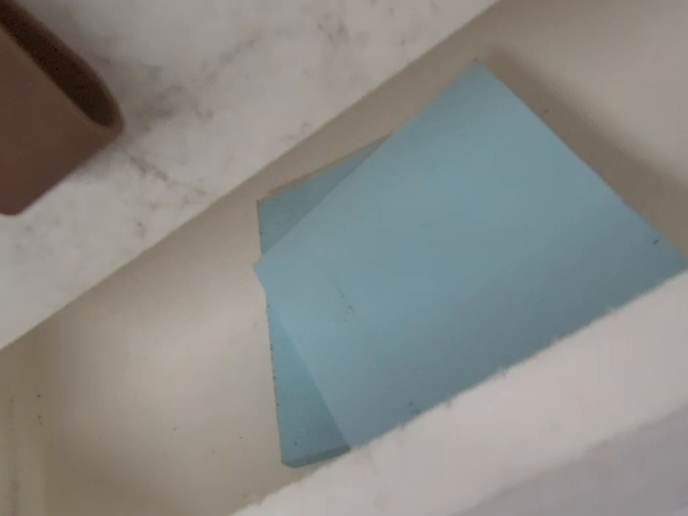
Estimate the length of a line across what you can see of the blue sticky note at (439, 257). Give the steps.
Physical span ≈ 7.5 cm
Edges: (295, 352), (584, 163)
Span in pixels = √((584 − 295)² + (352 − 163)²) = 345 px
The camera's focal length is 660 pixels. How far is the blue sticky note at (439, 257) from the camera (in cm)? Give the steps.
Depth = focal length × physical span ÷ span in pixels = 660 × 7.5 ÷ 345 = 14.3 cm
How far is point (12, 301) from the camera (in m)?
0.127
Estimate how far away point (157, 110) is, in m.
0.102
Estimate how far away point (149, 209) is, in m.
0.118
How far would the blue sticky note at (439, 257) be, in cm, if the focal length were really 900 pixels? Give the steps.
Depth = focal length × physical span ÷ span in pixels = 900 × 7.5 ÷ 345 = 19.6 cm
